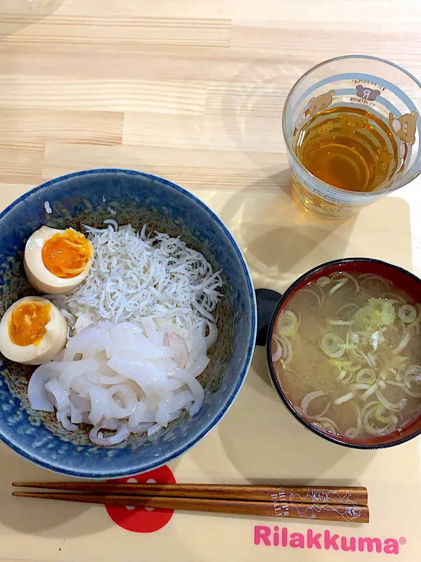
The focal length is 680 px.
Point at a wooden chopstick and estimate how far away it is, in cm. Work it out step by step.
Location: (219, 490)
Opposite edges: (12, 484), (365, 495)
Size in pixels = √((365 − 12)² + (495 − 484)²) = 353 px
Real size ≈ 21.9 cm
Depth = focal length × real size ÷ size in pixels = 680 × 21.9 ÷ 353 = 42.2 cm
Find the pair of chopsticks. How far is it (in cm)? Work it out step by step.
Location: (216, 498)
Opposite edges: (12, 484), (365, 504)
Size in pixels = √((365 − 12)² + (504 − 484)²) = 354 px
Real size ≈ 21.8 cm
Depth = focal length × real size ÷ size in pixels = 680 × 21.8 ÷ 354 = 41.9 cm
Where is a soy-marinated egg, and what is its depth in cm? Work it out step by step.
Location: (57, 260)
Opposite edges: (26, 271), (91, 246)
Size in pixels = √((91 − 26)² + (271 − 246)²) = 70 px
Real size ≈ 4.3 cm
Depth = focal length × real size ÷ size in pixels = 680 × 4.3 ÷ 70 = 41.8 cm
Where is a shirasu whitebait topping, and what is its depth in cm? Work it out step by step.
Location: (143, 280)
Opposite edges: (52, 297), (220, 281)
Size in pixels = √((220 − 52)² + (297 − 281)²) = 169 px
Real size ≈ 10.8 cm
Depth = focal length × real size ÷ size in pixels = 680 × 10.8 ÷ 169 = 43.5 cm
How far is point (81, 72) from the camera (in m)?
0.485
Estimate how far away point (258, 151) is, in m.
0.471
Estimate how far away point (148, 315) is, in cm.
43.0
